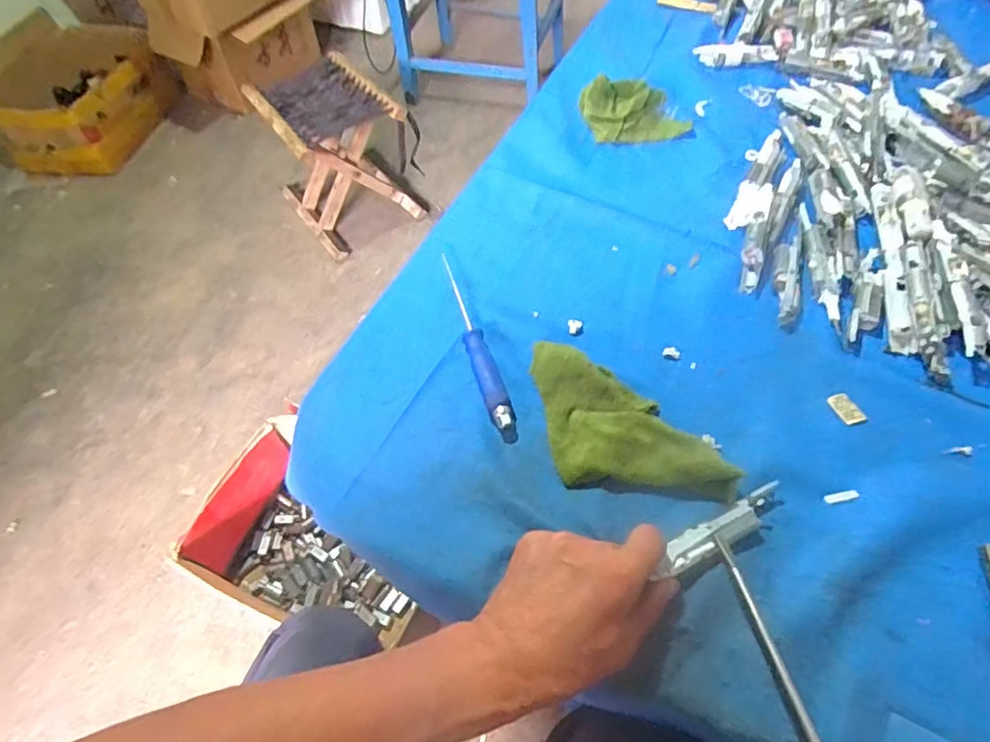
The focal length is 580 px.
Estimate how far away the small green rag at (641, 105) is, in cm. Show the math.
Opposite edges: (584, 121), (690, 122)
Physical size across the view ≈ 11.4 cm
Apparent size = sqrt((690 - 584)^2 + (122 - 121)^2) = 106 px
Distance from the camera = focal length * physical size / apparent size = 580 * 11.4 / 106 = 62.4 cm
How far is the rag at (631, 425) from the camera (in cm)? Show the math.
Opposite edges: (531, 360), (734, 500)
Physical size across the view ≈ 17.7 cm
Apparent size = sqrt((734 - 531)^2 + (500 - 360)^2) = 247 px
Distance from the camera = focal length * physical size / apparent size = 580 * 17.7 / 247 = 41.6 cm
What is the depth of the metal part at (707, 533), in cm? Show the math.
Opposite edges: (653, 577), (778, 482)
Physical size across the view ≈ 10.3 cm
Apparent size = sqrt((778 - 653)^2 + (577 - 482)^2) = 157 px
Distance from the camera = focal length * physical size / apparent size = 580 * 10.3 / 157 = 38.1 cm
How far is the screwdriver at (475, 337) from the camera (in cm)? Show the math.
Opposite edges: (442, 255), (513, 443)
Physical size across the view ≈ 16.5 cm
Apparent size = sqrt((513 - 442)^2 + (443 - 255)^2) = 201 px
Distance from the camera = focal length * physical size / apparent size = 580 * 16.5 / 201 = 47.6 cm
